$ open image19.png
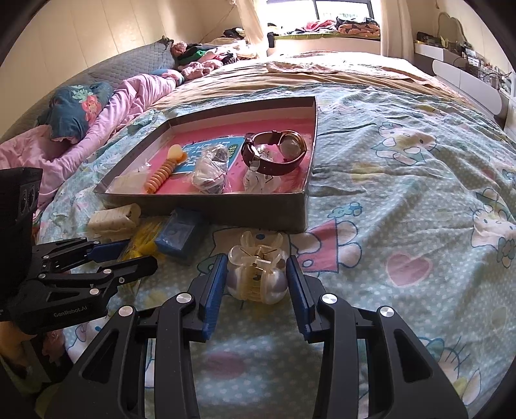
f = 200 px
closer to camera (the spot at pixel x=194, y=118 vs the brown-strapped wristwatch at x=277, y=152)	The brown-strapped wristwatch at x=277, y=152
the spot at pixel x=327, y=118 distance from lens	27 cm
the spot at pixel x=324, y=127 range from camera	25 cm
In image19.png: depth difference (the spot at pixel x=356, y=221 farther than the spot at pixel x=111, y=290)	4 cm
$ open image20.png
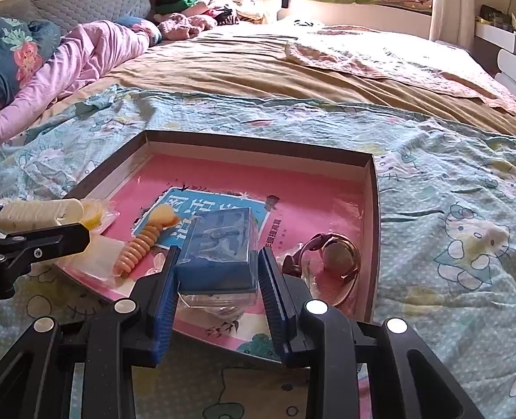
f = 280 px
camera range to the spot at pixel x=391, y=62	70 cm
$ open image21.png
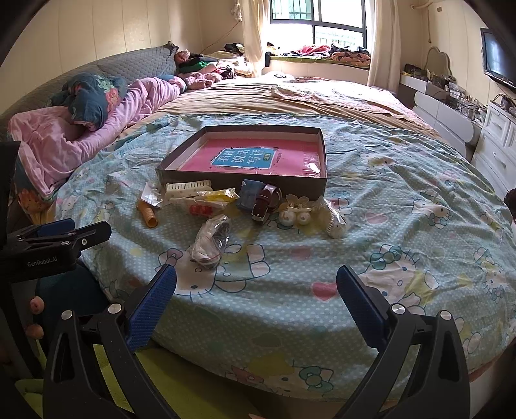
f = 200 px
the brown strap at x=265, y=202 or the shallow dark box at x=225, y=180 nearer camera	The brown strap
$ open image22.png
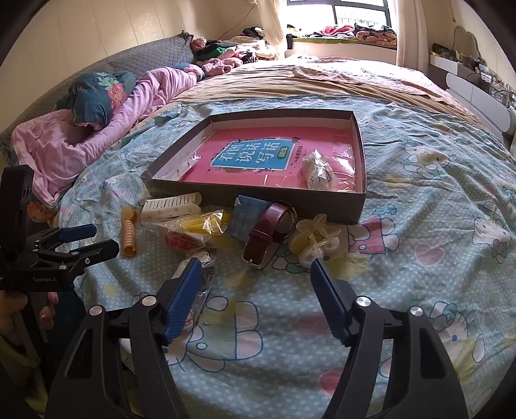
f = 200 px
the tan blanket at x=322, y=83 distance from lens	56 cm
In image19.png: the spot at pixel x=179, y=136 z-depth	36 cm
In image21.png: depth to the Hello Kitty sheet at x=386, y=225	24 cm
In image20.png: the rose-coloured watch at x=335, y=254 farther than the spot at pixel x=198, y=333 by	3 cm
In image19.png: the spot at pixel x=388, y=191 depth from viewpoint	15 cm
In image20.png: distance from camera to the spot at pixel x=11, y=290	8 cm
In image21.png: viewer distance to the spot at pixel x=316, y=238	24 cm
